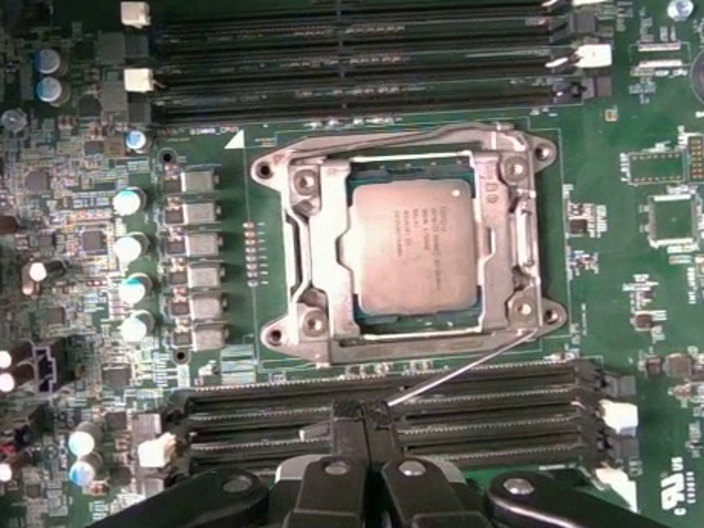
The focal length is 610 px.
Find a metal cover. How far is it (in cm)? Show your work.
Location: (521, 205)
Endpoints: (285, 253), (538, 234)
Apparent span = √((538 − 285)² + (253 − 234)²) = 254 px
Physical span ≈ 8.4 cm
Depth = focal length × physical span ÷ apparent span = 610 × 8.4 ÷ 254 = 20.2 cm
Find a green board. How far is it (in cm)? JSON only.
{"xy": [686, 311], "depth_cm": 20.9}
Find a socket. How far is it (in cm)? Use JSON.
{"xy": [296, 334], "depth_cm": 19.8}
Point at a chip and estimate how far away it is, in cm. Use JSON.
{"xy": [418, 247], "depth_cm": 19.6}
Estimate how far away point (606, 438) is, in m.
0.192
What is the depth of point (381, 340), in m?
0.204
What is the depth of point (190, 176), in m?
0.194
